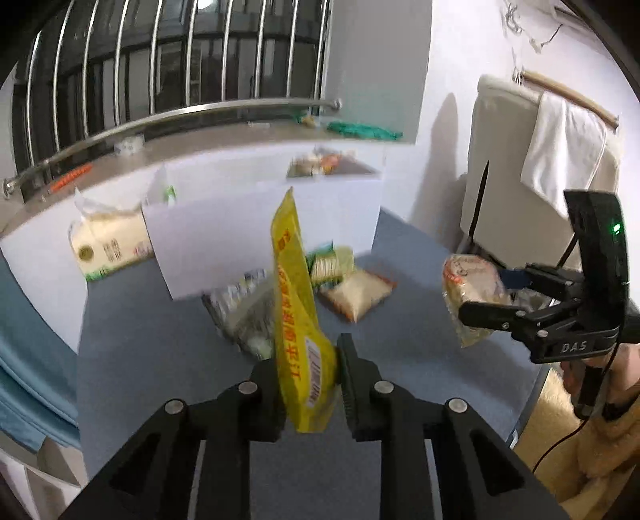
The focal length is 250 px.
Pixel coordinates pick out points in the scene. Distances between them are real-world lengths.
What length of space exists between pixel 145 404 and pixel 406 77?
3.200 feet

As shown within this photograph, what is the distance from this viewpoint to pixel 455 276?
0.17 metres

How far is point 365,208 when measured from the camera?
30.5cm

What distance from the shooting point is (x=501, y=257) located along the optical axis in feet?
2.39

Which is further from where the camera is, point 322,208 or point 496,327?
point 322,208

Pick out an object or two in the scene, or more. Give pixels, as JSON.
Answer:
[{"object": "yellow snack pouch", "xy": [298, 304]}]

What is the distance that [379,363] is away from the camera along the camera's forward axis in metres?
0.22

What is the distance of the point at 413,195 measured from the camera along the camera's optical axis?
2.680ft

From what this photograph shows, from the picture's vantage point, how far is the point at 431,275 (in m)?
0.34

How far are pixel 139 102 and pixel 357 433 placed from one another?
0.97 meters

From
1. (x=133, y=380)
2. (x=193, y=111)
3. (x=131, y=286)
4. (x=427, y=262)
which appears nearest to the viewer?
(x=133, y=380)

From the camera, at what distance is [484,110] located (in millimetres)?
464

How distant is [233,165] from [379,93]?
67.1 cm

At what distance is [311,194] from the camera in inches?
10.10

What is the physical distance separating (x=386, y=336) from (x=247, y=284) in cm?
15.1

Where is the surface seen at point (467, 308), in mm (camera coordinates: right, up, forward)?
(110, -23, 154)

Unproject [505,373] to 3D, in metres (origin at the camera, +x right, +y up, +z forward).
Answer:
(0.223, -0.113, 0.210)

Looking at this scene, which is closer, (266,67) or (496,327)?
(496,327)
